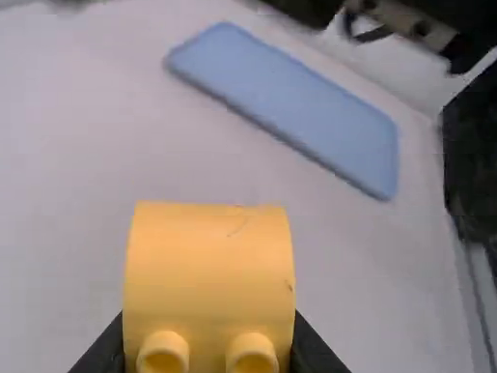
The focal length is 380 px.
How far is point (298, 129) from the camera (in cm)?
56.5
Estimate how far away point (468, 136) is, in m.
0.10
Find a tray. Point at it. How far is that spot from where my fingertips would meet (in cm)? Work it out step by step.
Where the fingertips would meet: at (206, 325), depth: about 9.5 cm
Tray: at (283, 99), depth: about 62.1 cm
Ahead = object depth - fingertip depth = 62.1 - 9.5 = 52.6 cm
Right of the fingertips: about 13.0 cm
Down from the fingertips: about -18.1 cm
Total distance = sqrt(ahead^2 + right^2 + down^2) = sqrt(52.6^2 + 13.0^2 + (-18.1)^2) = 57.1 cm
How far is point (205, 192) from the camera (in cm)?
40.5
